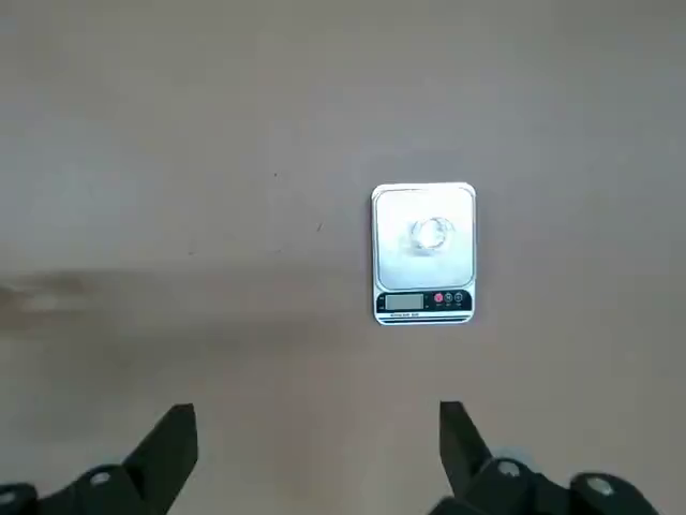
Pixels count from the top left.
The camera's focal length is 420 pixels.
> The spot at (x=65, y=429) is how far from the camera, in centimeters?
Looks like 64.9 cm.
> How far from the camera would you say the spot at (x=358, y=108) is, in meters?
0.592 m or so.
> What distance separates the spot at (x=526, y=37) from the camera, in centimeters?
I'd say 57.8 cm.
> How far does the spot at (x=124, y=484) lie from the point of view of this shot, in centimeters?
Looks like 9.4 cm.
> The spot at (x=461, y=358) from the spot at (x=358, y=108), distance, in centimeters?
Just about 40.1 cm.
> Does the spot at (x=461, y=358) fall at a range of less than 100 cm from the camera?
Yes
